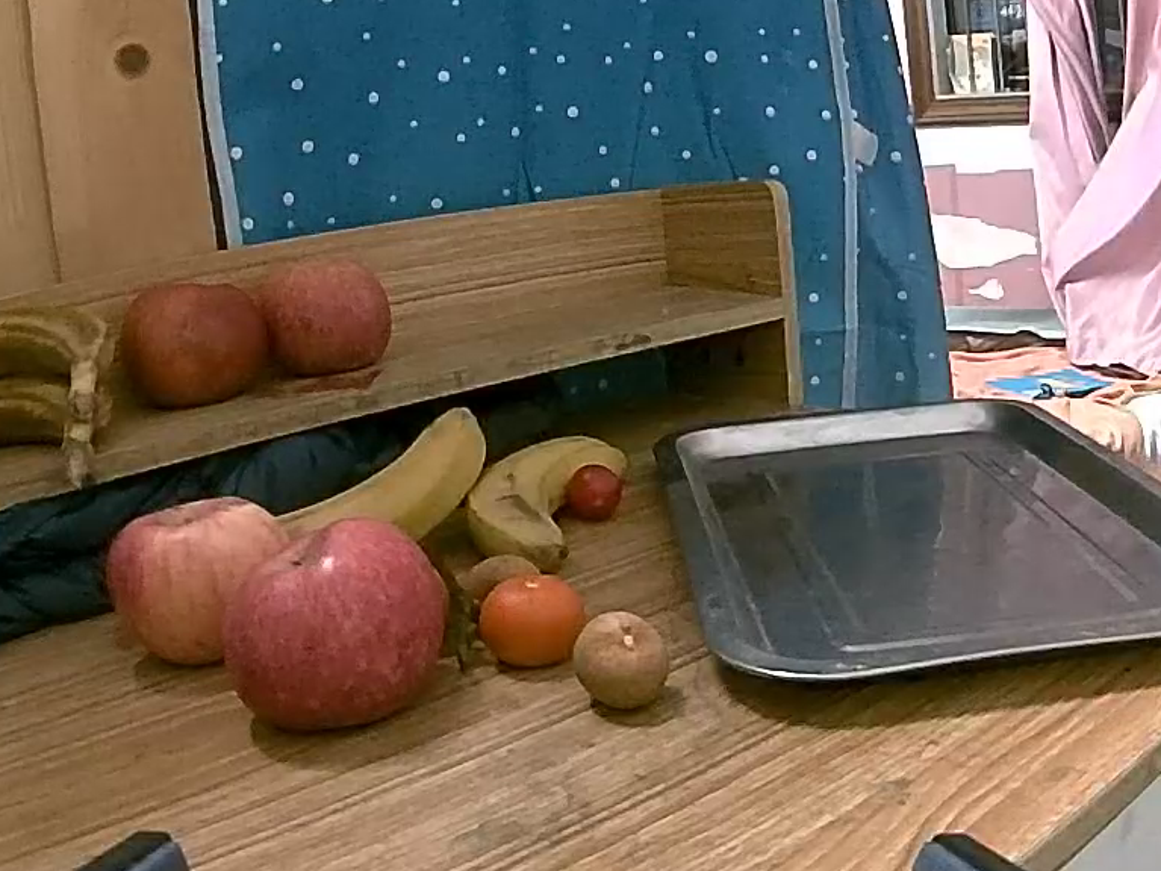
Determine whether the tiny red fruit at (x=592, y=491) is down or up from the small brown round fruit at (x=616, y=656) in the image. up
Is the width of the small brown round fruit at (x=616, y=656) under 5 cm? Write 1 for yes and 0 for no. 1
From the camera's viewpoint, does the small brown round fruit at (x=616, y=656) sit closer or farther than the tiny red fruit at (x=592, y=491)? closer
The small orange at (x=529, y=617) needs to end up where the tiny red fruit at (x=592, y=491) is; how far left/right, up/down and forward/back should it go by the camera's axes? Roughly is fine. right: 3 cm, up: 5 cm, forward: 14 cm
